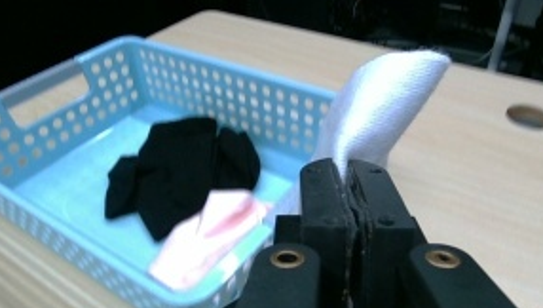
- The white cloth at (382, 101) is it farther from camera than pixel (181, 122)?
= No
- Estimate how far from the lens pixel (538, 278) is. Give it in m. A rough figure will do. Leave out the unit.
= 0.28
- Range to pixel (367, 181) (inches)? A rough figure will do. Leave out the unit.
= 4
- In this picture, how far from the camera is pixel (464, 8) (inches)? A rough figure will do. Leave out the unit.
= 76
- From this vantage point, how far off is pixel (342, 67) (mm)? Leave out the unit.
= 548
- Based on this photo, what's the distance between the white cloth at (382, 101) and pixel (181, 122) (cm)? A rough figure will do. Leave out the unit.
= 33
